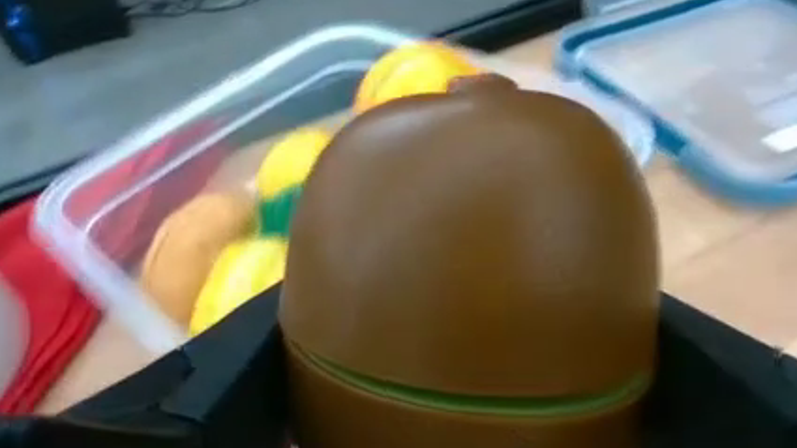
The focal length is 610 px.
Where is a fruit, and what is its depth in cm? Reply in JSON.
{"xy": [417, 70], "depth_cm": 23.1}
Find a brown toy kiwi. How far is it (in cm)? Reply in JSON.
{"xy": [467, 317], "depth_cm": 6.3}
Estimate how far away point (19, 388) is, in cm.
23.3
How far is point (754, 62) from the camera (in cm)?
33.9
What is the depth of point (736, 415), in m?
0.07
